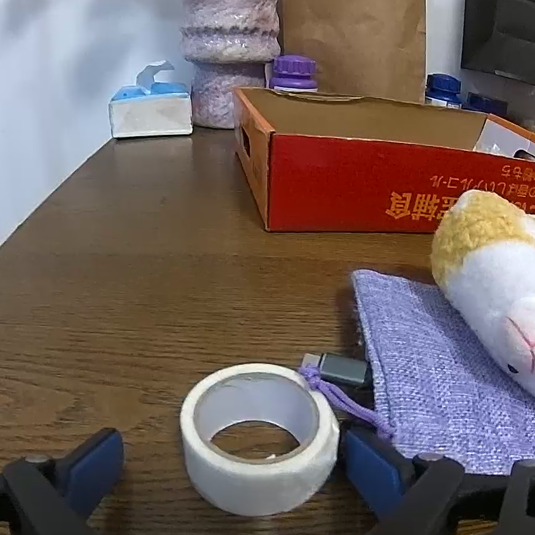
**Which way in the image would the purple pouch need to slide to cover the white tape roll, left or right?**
left

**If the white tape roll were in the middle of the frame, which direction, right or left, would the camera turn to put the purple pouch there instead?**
right

